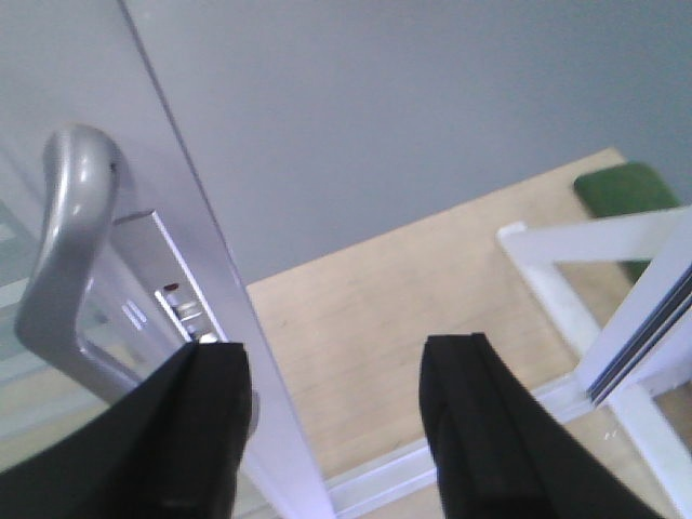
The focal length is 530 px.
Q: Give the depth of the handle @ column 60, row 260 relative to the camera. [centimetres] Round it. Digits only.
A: 21
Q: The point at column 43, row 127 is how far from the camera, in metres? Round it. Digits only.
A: 0.22
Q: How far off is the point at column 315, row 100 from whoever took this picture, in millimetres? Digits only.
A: 1776
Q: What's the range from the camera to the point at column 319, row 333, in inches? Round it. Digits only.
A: 50
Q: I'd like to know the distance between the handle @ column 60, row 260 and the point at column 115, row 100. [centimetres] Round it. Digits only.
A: 7
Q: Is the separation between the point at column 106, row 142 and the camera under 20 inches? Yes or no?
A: Yes.
